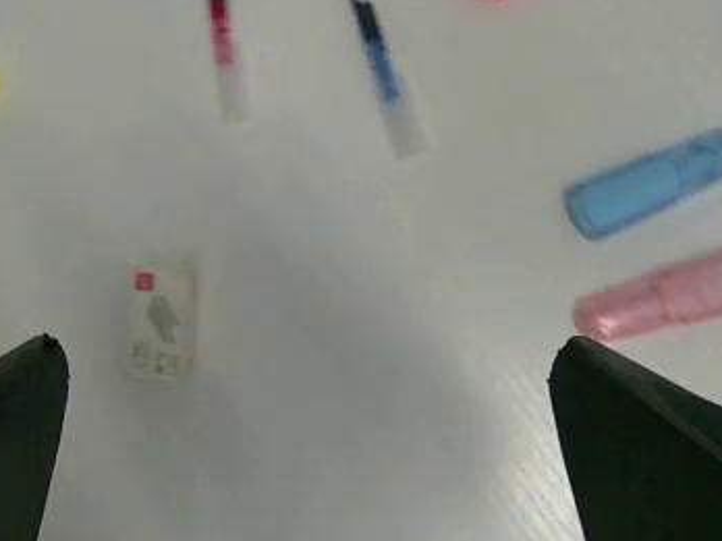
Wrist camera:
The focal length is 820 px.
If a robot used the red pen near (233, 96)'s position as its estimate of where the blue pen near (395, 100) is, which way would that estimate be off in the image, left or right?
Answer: left
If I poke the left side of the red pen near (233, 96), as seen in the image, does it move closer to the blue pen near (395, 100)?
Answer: yes
